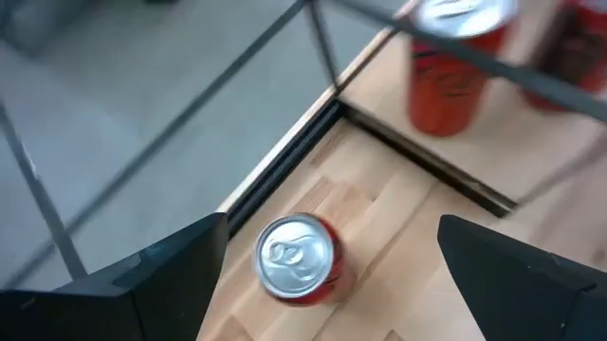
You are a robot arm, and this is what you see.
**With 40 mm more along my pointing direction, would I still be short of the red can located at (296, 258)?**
Yes

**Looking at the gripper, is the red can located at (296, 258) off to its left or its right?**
Left

